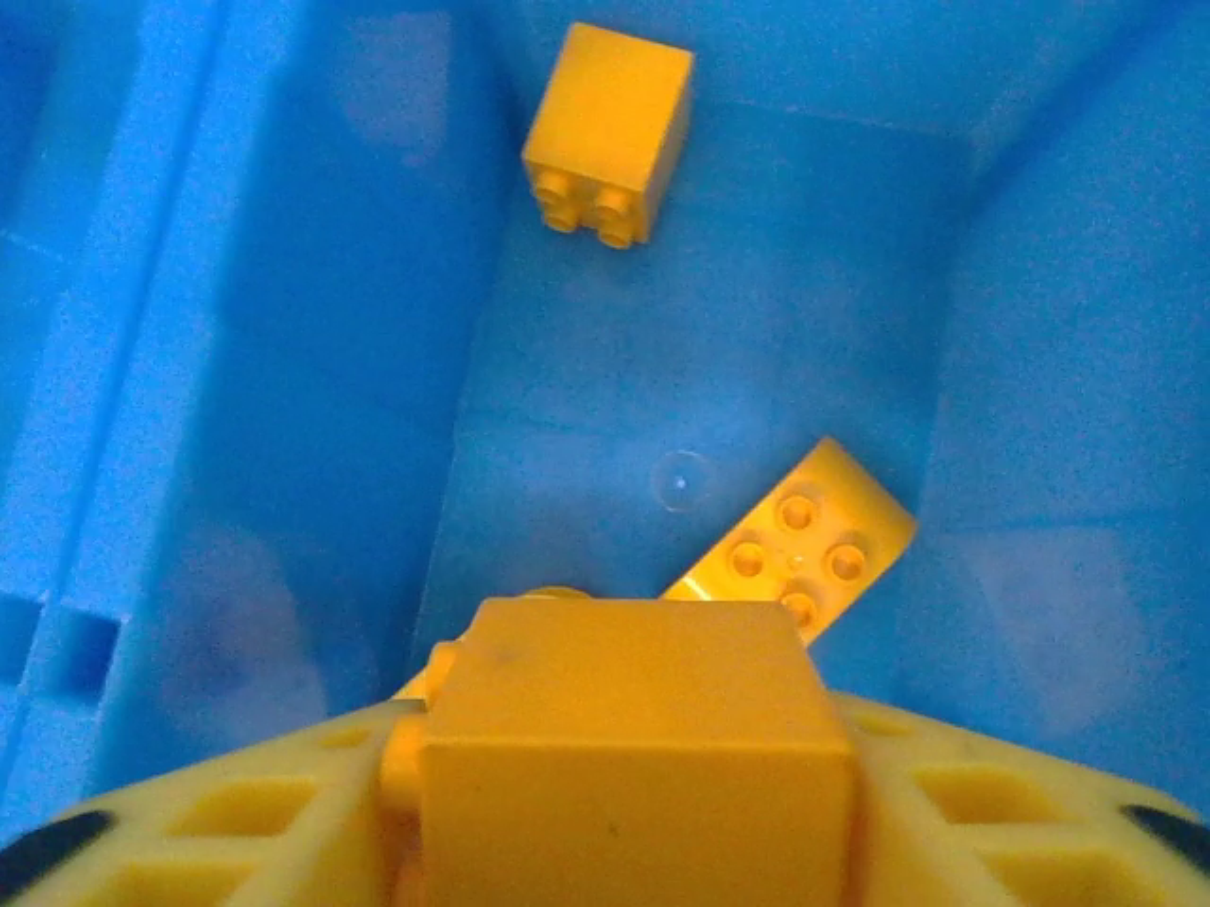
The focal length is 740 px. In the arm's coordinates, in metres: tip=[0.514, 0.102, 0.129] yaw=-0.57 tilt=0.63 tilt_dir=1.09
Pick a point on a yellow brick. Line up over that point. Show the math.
Yellow brick: at (634, 756)
Where the gripper would land: (616, 733)
Gap right in the picture ~ 0.004 m
Gap up in the picture ~ 0.004 m
Picture right, in the arm's axes = (cos(yaw), sin(yaw)) = (cos(-0.57), sin(-0.57)) = (0.842, -0.540)
Picture up, in the arm's axes = (-sin(yaw), cos(yaw)) = (0.540, 0.842)
Move = gap right * picture right + gap up * picture up = 0.004 * (0.842, -0.540) + 0.004 * (0.540, 0.842) = (0.006, 0.001) m
Goal = tip + move = (0.514, 0.102) + (0.006, 0.001) = (0.520, 0.103) m
Distance to move = sqrt(0.006**2 + 0.001**2) = 0.006 m
Already lined up (within 0.02 m)? 0.006 < 0.02, so yes
